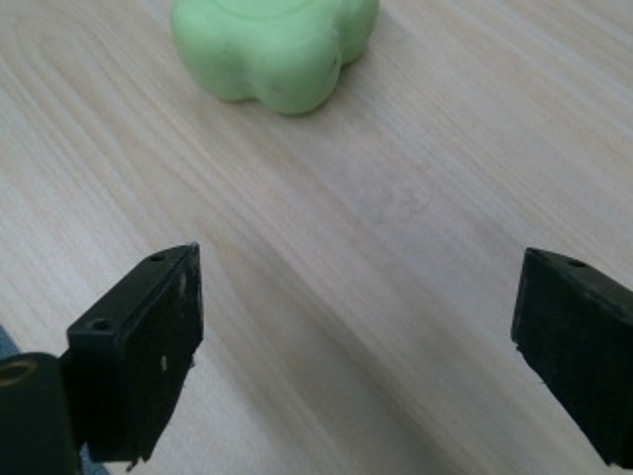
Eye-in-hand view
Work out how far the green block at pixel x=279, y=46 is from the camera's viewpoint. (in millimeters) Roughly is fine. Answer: about 119 mm
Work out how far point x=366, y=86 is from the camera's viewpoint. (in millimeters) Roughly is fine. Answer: about 155 mm
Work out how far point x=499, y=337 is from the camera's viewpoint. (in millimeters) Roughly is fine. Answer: about 135 mm
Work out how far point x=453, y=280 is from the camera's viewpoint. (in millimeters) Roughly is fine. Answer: about 139 mm
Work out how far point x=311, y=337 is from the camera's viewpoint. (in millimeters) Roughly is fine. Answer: about 136 mm
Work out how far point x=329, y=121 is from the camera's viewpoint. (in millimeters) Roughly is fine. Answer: about 152 mm
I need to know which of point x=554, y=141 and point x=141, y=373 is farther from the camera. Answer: point x=554, y=141
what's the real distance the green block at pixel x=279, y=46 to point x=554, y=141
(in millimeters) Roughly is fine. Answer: about 100 mm
